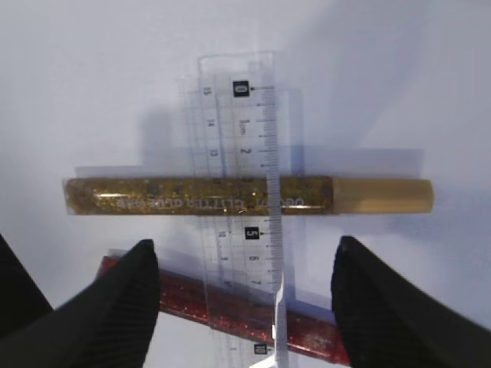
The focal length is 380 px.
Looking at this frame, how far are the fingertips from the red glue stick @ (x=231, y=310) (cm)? Around 3.9 centimeters to the red glue stick @ (x=231, y=310).
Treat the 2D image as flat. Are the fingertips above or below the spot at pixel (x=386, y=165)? The fingertips appear below the spot at pixel (x=386, y=165) in the 2D image.
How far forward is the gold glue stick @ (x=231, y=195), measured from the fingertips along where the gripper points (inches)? 0.6 inches forward.
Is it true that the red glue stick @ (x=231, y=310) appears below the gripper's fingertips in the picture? Yes.
